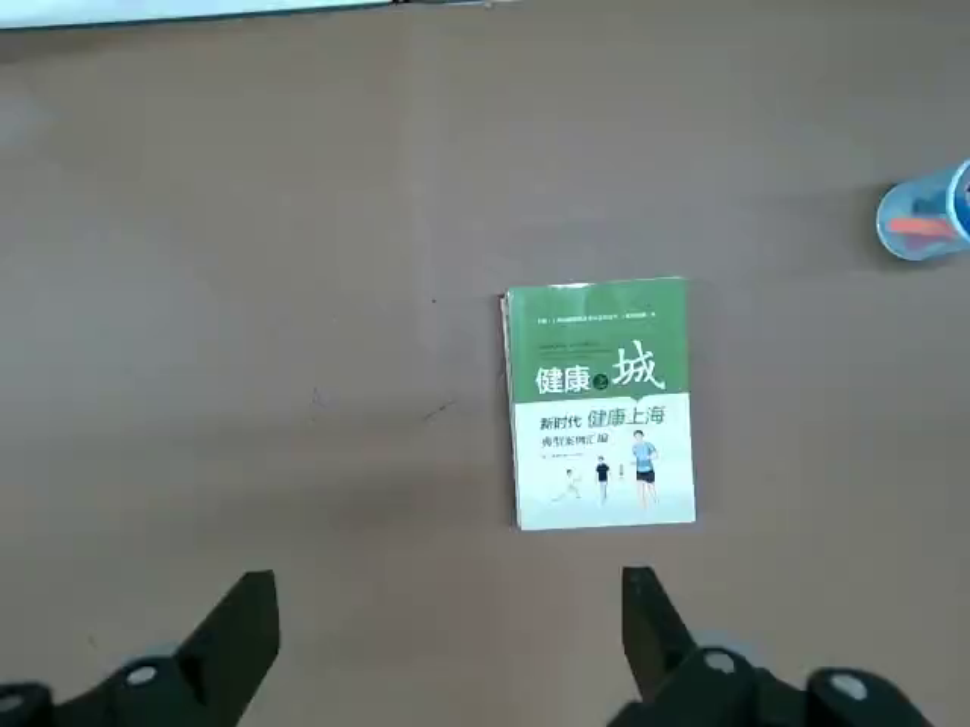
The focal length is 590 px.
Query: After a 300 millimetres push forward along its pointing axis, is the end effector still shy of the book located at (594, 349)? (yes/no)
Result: Yes
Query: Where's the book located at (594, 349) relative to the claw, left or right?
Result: right
